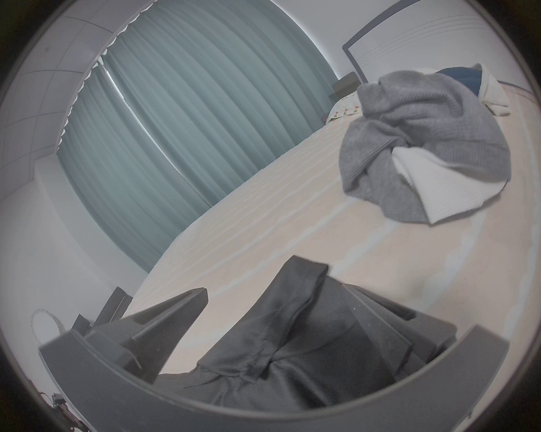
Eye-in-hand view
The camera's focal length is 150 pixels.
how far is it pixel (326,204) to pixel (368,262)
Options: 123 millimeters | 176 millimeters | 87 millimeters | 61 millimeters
123 millimeters
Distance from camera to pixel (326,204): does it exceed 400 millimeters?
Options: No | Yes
No
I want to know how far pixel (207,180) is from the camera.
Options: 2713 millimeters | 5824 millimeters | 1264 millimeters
1264 millimeters
